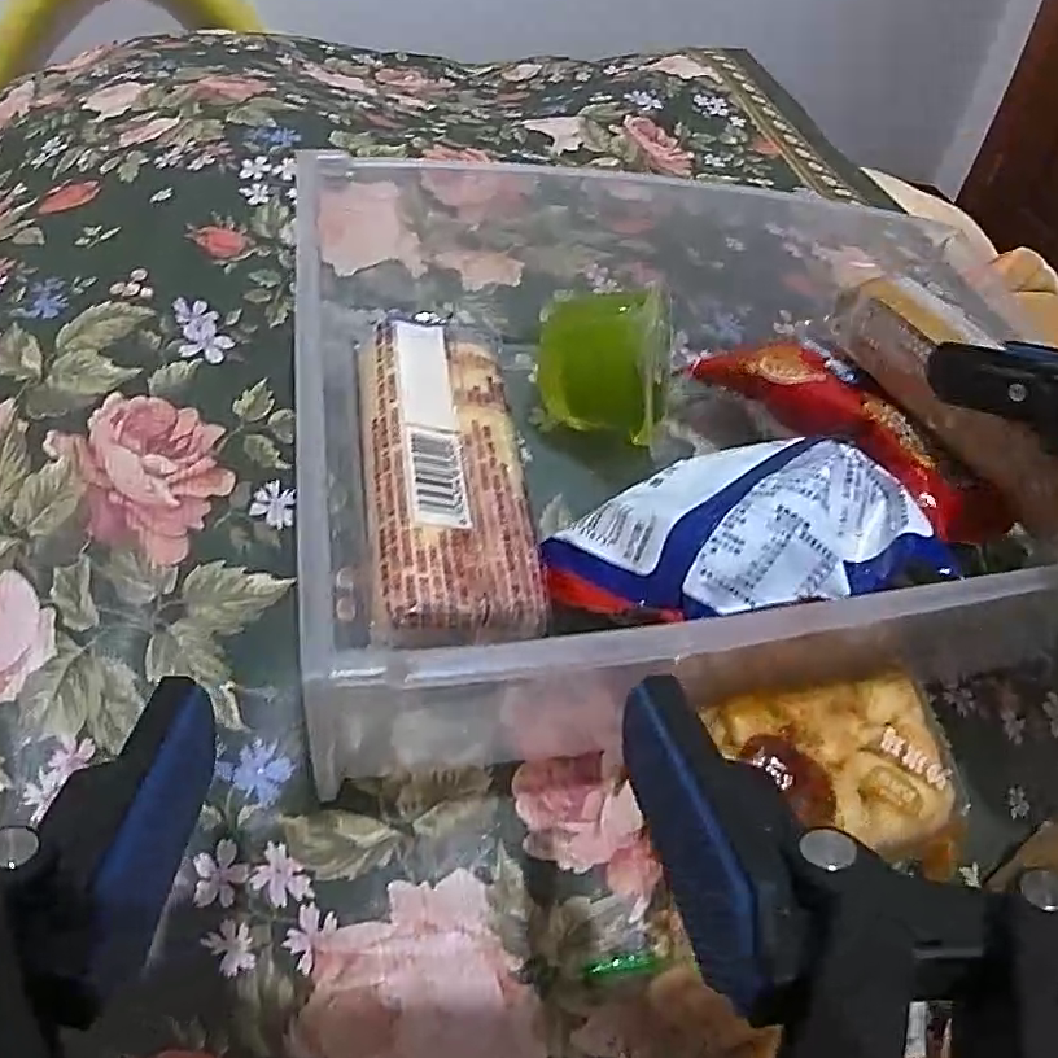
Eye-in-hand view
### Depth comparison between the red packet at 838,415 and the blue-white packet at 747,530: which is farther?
The red packet.

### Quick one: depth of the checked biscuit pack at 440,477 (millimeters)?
202 mm.

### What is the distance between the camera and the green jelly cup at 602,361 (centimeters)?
22.7 cm.

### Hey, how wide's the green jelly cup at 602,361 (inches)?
1.6 in.

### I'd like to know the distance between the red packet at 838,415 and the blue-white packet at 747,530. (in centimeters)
7.4 cm.

